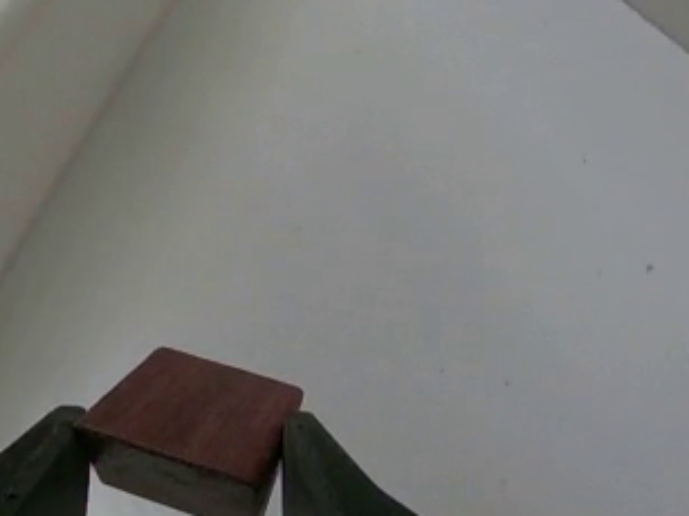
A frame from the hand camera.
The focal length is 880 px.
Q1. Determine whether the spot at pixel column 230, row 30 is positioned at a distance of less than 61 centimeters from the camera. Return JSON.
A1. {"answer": true}

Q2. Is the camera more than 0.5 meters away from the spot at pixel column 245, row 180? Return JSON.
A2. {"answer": false}

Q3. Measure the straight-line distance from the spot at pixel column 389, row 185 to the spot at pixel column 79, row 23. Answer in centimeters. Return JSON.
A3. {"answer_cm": 12.4}

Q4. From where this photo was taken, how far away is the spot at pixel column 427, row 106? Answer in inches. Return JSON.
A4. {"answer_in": 13.9}

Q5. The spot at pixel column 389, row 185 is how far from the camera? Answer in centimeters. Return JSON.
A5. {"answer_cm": 33.2}

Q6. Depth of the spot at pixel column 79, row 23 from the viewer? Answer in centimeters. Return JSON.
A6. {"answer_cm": 27.9}

